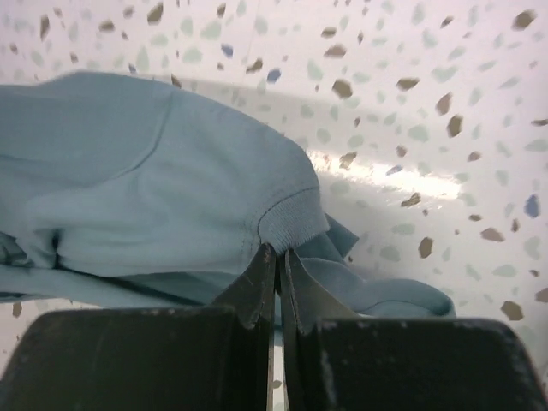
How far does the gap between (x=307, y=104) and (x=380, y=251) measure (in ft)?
0.54

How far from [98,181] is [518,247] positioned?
1.221ft

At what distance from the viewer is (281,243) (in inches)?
5.58

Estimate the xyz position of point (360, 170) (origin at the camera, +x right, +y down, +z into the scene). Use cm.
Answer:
(7.9, -3.9, 33.2)

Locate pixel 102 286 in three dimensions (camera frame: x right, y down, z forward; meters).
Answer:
(-0.144, 0.061, 0.270)

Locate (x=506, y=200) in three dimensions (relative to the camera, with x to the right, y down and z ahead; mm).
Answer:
(212, -9, 313)

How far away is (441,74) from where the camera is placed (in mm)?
319

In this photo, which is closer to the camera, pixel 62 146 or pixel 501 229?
pixel 62 146

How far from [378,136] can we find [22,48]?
41.4cm

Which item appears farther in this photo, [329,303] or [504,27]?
[504,27]

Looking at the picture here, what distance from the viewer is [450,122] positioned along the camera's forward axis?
0.32 metres

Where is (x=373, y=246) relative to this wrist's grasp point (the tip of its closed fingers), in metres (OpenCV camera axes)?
(0.093, 0.017, 0.182)

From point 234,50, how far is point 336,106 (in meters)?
0.12

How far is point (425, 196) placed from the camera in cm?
32.3

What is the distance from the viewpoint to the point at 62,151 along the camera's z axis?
27.3 centimetres

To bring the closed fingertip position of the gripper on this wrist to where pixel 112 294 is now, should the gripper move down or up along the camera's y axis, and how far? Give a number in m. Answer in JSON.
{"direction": "down", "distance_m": 0.049}

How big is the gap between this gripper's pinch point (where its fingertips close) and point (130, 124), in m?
0.18

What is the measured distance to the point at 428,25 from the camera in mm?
320

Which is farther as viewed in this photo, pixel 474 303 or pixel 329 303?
pixel 474 303

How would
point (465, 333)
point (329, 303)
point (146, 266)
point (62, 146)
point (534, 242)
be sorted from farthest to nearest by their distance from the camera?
1. point (534, 242)
2. point (62, 146)
3. point (146, 266)
4. point (329, 303)
5. point (465, 333)

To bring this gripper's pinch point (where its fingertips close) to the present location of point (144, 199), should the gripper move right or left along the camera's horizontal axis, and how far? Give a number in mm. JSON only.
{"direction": "left", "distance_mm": 96}

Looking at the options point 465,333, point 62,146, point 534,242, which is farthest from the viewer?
point 534,242

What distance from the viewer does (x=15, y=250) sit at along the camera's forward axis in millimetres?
287

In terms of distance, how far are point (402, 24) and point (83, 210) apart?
0.33 metres

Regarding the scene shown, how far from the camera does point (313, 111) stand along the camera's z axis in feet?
1.11

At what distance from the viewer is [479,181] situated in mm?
316

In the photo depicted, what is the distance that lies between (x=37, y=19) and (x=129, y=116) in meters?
0.25
